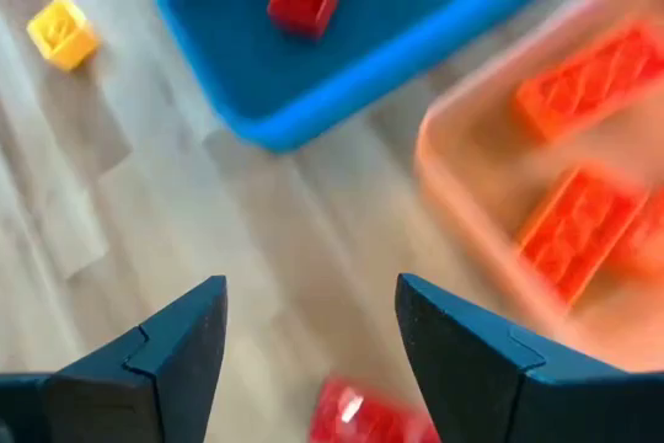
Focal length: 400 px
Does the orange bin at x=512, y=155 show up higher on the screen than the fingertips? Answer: Yes.
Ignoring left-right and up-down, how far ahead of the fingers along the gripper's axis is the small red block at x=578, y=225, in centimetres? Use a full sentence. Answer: For the fingertips to be even with the small red block at x=578, y=225, the arm must advance 8.3 centimetres.
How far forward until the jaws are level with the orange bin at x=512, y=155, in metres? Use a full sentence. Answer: The gripper's remaining advance to be level with the orange bin at x=512, y=155 is 0.121 metres.
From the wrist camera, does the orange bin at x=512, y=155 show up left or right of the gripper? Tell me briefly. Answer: The orange bin at x=512, y=155 lies to the gripper's right.
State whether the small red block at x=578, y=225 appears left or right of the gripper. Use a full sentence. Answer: The small red block at x=578, y=225 is positioned to the gripper's right.
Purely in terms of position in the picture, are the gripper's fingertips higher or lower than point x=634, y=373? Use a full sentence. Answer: In the picture, the gripper's fingertips appear higher than point x=634, y=373.
